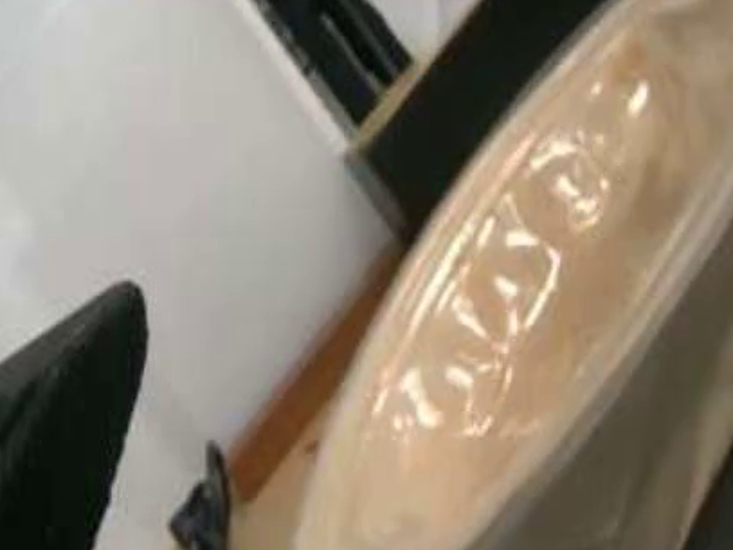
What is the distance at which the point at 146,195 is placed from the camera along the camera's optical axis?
52.6 centimetres

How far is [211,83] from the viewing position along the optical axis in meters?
0.524

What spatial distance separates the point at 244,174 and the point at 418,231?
116mm

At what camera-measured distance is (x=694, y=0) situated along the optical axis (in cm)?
27.5

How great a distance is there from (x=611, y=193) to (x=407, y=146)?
0.196m

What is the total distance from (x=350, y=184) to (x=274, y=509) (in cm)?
15.3

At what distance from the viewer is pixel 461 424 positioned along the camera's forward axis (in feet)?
0.885

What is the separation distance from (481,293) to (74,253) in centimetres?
31.5

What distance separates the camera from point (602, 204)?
290 millimetres

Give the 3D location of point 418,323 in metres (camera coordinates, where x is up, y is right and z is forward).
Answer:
(-0.012, 0.017, 0.289)

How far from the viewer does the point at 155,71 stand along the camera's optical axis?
0.516 metres

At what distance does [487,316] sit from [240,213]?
277mm

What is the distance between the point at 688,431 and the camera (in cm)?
21.0

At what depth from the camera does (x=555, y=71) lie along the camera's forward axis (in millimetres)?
313

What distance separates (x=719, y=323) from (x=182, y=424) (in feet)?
1.331

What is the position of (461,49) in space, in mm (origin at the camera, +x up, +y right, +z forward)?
(92, 52, 471)

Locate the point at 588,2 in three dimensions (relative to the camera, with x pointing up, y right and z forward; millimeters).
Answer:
(116, 126, 488)

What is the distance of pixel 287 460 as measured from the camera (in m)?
0.536
